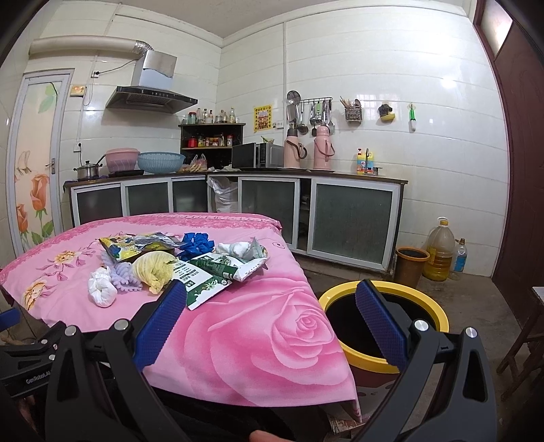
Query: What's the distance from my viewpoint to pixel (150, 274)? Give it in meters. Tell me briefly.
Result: 0.29 meters, roughly.
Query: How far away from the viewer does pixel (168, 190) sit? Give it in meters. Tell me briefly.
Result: Maybe 1.74 meters.
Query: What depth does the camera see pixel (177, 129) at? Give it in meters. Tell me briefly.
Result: 2.23 meters.
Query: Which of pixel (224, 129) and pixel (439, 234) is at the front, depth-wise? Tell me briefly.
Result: Looks like pixel (439, 234).
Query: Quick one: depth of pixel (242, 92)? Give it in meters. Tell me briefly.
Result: 2.33 meters from the camera.
